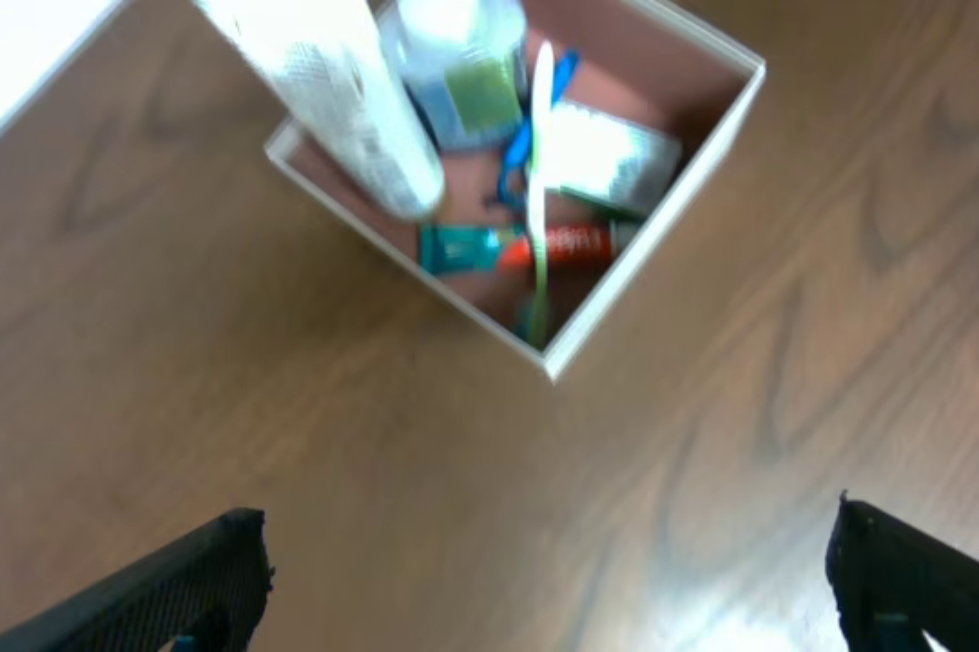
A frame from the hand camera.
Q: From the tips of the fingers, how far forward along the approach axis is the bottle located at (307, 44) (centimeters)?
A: Approximately 17.9 cm.
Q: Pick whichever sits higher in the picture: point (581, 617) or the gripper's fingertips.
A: The gripper's fingertips.
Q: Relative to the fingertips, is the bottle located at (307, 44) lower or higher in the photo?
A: Higher.
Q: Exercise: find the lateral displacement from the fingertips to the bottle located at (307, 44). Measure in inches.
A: Left 3.4 in.
